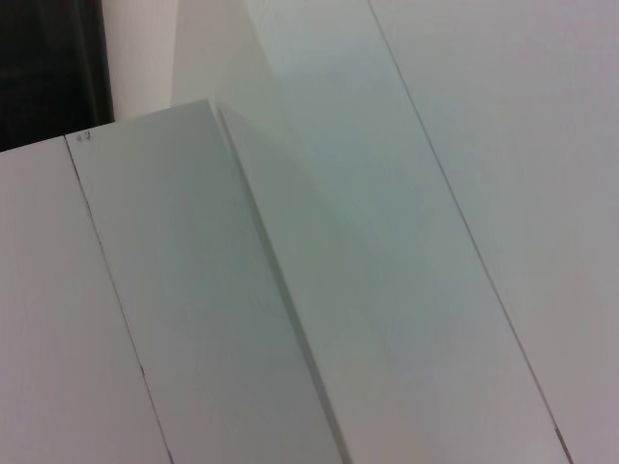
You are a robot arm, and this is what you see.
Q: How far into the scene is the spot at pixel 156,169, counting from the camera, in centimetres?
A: I'd say 139.6 cm.
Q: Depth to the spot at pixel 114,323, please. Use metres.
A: Close to 1.327 m.
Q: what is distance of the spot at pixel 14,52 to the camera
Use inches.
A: 129.4 in.
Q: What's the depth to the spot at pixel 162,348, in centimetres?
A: 132.7 cm or so.
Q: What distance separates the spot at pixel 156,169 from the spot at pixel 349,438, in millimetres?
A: Close to 751 mm.
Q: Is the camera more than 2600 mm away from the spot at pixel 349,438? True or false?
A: false
